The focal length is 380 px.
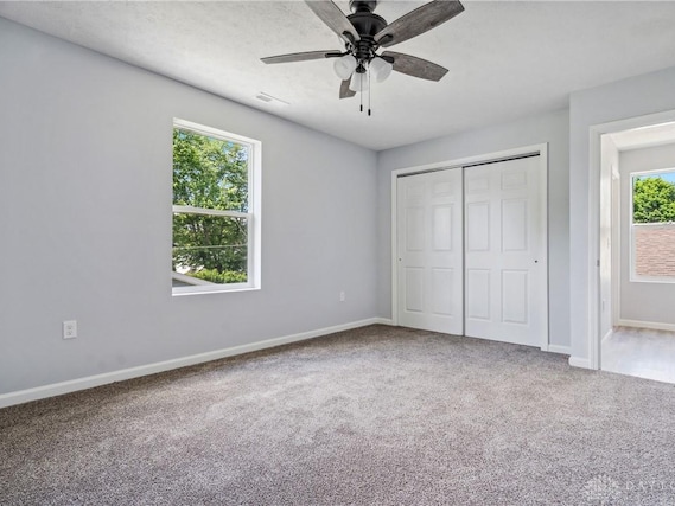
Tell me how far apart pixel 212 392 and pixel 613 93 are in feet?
13.4

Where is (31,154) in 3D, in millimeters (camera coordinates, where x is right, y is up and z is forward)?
(-2054, 660, 2534)

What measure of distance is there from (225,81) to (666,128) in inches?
188

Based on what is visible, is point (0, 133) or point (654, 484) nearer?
point (654, 484)

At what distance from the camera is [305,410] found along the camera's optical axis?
243 cm

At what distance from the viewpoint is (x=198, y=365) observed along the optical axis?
11.0ft

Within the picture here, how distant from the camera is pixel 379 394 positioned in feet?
8.91

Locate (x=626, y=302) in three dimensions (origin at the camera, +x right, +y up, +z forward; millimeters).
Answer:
(3976, -685, 5202)

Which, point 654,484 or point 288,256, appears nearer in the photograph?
point 654,484

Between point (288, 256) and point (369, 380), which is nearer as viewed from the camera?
point (369, 380)

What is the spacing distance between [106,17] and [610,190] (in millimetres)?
5181

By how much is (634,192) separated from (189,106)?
224 inches

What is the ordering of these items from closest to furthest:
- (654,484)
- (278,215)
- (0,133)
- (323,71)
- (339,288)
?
(654,484) → (0,133) → (323,71) → (278,215) → (339,288)

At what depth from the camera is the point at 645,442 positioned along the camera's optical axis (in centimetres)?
201

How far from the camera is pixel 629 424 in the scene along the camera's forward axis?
222cm

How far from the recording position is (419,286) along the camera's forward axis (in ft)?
16.8

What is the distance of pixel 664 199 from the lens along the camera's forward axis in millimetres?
4968

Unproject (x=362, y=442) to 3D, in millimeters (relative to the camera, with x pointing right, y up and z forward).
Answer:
(132, -1008, 2008)

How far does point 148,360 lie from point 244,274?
4.05ft

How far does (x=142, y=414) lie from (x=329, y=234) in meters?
2.94

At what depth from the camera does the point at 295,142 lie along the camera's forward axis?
4370mm

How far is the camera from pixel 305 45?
2.68 meters

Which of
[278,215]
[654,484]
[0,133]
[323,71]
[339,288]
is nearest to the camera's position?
[654,484]
